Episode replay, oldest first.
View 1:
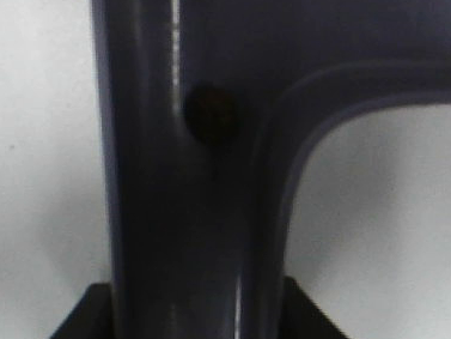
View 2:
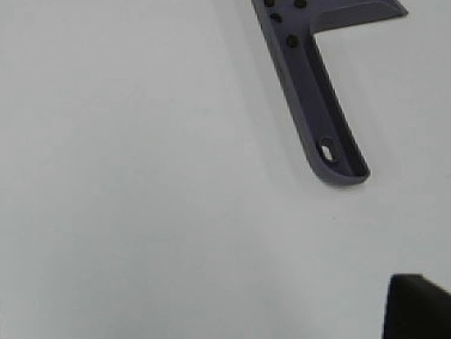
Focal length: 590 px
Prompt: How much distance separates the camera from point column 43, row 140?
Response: ~401 mm

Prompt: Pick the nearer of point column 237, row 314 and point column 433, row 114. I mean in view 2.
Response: point column 237, row 314

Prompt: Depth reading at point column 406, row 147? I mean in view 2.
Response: ~408 mm

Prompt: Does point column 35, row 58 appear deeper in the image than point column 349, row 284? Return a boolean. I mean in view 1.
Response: false

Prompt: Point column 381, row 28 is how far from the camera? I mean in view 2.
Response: ~455 mm

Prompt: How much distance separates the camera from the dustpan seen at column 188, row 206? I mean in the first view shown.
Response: ~114 mm

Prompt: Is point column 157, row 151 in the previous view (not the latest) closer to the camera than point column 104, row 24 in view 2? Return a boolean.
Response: true

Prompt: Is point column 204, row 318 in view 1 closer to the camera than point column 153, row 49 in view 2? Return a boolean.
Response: true

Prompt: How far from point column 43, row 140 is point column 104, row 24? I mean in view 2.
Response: ~109 mm

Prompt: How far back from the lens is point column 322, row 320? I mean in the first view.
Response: ~102 mm

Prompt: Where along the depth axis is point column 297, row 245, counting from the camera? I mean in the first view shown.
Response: ~126 mm

